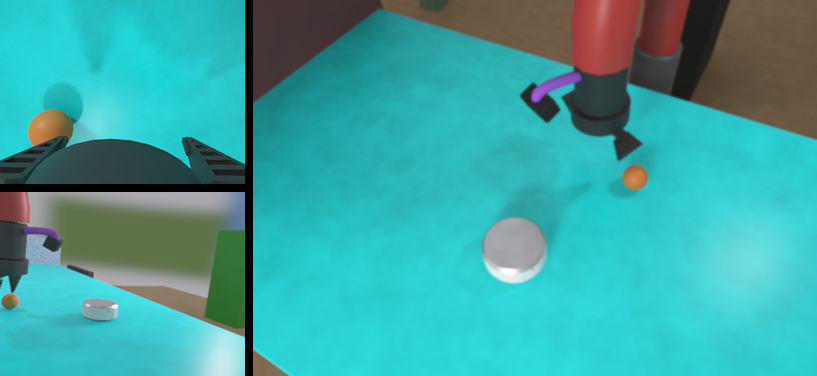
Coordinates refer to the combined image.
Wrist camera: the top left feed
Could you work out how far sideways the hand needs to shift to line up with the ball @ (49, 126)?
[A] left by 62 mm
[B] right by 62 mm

A

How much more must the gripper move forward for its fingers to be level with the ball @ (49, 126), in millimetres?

16 mm.

